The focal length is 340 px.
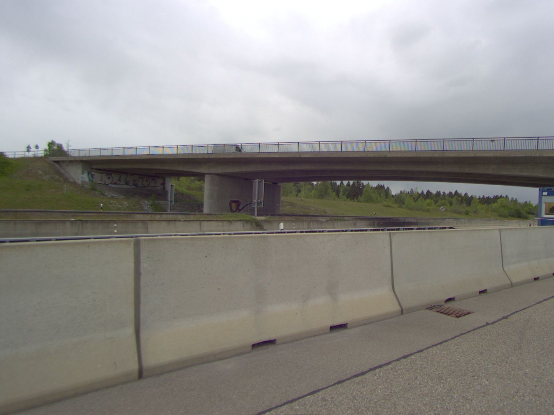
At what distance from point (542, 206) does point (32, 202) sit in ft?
148

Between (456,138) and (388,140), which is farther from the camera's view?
(388,140)

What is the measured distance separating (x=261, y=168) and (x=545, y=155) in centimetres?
2888

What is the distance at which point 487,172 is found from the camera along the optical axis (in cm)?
3135

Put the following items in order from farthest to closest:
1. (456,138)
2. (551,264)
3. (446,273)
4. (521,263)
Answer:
(456,138) → (551,264) → (521,263) → (446,273)

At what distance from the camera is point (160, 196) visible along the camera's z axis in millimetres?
59475

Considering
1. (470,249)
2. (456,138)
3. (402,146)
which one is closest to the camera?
(470,249)

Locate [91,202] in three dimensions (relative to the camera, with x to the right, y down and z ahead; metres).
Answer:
(-22.31, -0.53, 42.97)

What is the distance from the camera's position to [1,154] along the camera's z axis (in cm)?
5271

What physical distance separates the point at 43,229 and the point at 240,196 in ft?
104

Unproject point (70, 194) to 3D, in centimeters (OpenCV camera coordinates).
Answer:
(-2514, -153, 4366)

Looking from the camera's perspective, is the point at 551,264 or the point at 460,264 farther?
the point at 551,264

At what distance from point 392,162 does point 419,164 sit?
2.79 m

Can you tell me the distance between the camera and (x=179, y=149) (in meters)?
45.8

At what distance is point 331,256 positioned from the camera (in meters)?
4.40

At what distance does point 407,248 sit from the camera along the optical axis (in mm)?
5176

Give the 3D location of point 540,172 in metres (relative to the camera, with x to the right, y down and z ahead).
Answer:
(23.92, -3.09, 29.36)

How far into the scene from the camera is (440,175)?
37744mm

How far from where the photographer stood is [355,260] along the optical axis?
461 cm

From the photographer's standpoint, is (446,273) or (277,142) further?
(277,142)

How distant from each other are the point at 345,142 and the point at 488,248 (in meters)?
30.2

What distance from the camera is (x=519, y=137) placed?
93.8 ft

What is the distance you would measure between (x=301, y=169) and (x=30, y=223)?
32.5m
